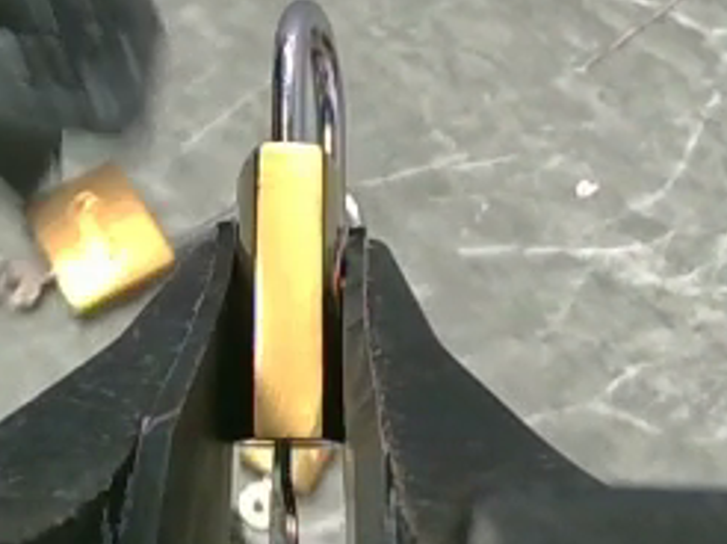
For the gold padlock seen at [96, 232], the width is 1.8 inches.
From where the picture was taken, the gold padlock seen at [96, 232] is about 18.9 inches away.
